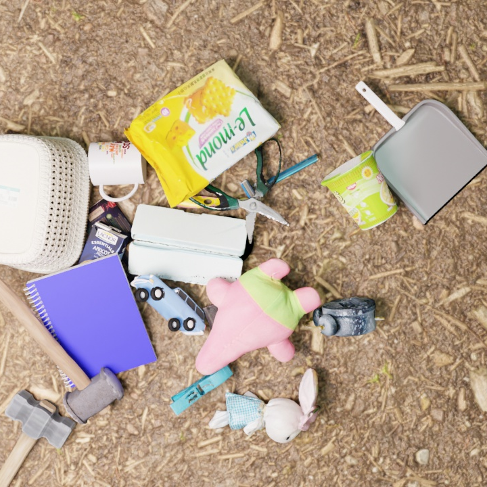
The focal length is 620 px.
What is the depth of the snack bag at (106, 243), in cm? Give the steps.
Edges: (105, 199), (93, 259)
Real span ≈ 10.9 cm
Span in pixels = √((105 - 93)² + (259 - 199)²) = 61 px
Distance = focal length × real span / span in pixels = 620 × 10.9 / 61 = 110.8 cm
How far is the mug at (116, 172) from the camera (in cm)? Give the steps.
Edges: (116, 141), (116, 202)
Real span ≈ 10.5 cm
Span in pixels = 202 - 141 = 61 px
Distance = focal length × real span / span in pixels = 620 × 10.5 / 61 = 106.7 cm
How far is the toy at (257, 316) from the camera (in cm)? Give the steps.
Edges: (207, 298), (320, 298)
Real span ≈ 18.8 cm
Span in pixels = 320 - 207 = 113 px
Distance = focal length × real span / span in pixels = 620 × 18.8 / 113 = 103.2 cm
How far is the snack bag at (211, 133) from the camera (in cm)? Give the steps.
Edges: (151, 166), (250, 91)
Real span ≈ 20.9 cm
Span in pixels = √((250 - 151)² + (166 - 91)²) = 124 px
Distance = focal length × real span / span in pixels = 620 × 20.9 / 124 = 104.5 cm
